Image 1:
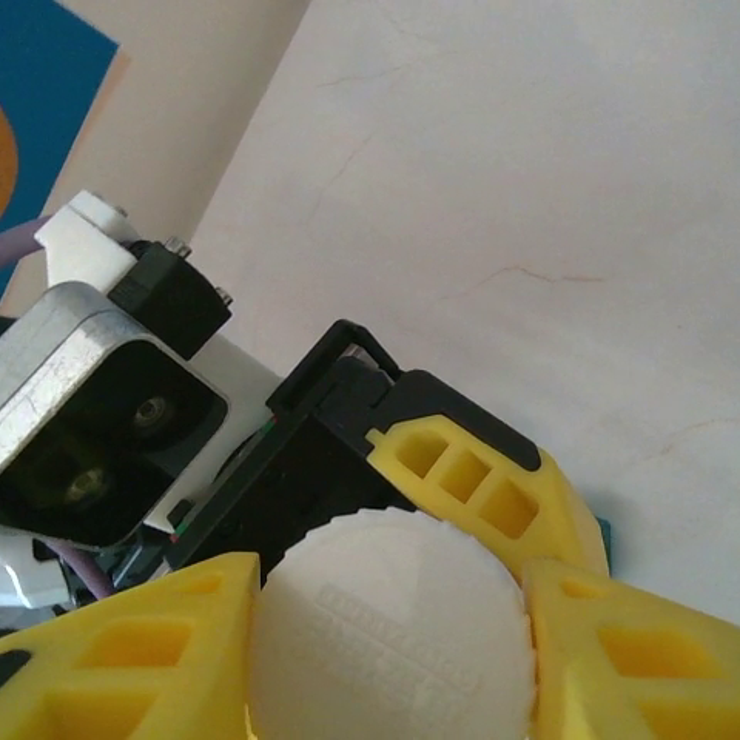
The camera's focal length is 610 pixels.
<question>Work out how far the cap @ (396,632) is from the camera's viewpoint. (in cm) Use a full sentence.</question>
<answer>In camera coordinates, the cap @ (396,632) has a depth of 7.8 cm.</answer>
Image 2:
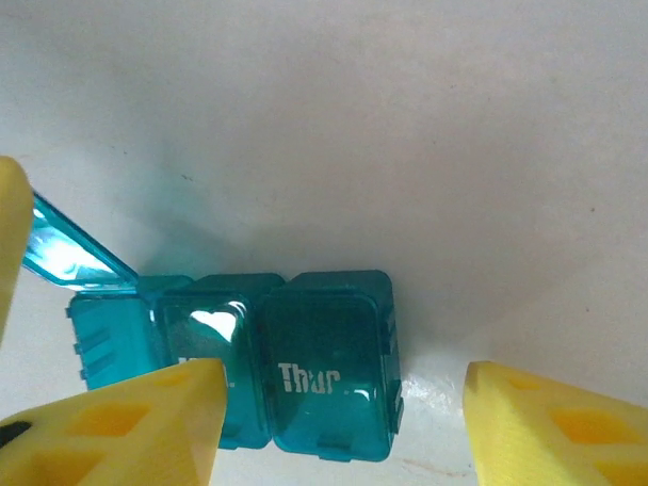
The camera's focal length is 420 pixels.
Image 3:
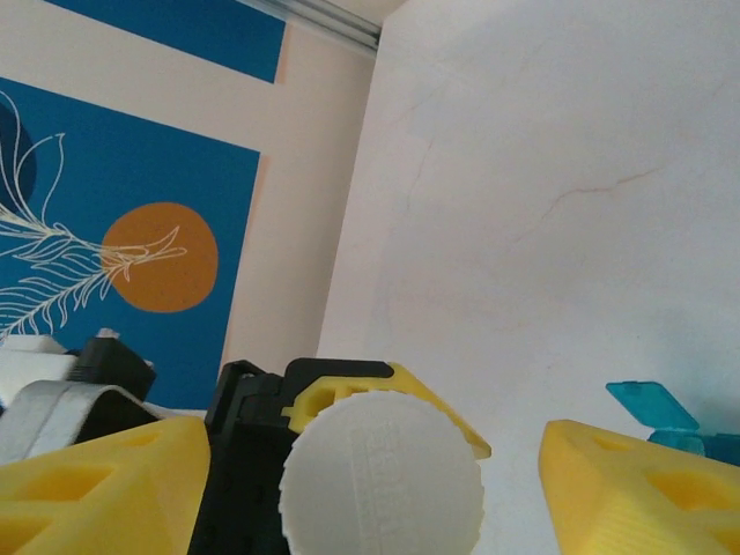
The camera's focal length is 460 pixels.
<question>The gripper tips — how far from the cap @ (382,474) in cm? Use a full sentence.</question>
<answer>The cap @ (382,474) is located 0.7 cm from the end effector's fingertips.</answer>
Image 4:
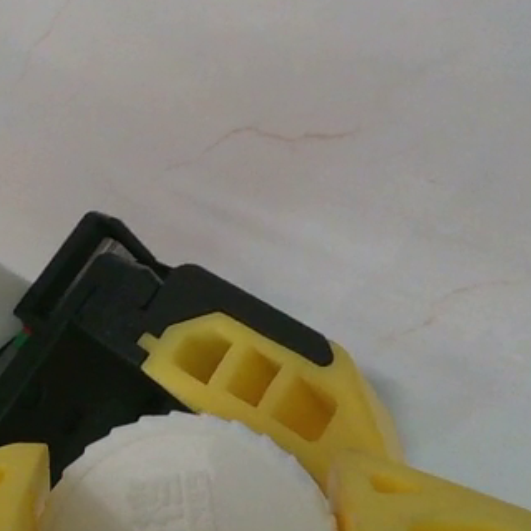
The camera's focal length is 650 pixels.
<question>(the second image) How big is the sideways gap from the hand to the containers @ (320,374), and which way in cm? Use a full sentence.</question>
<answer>In the left-right direction, the containers @ (320,374) is displaced from the claw by 0.6 cm left.</answer>
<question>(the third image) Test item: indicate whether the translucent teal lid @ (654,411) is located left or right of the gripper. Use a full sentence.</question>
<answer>Measured against the claw, the translucent teal lid @ (654,411) lies right.</answer>
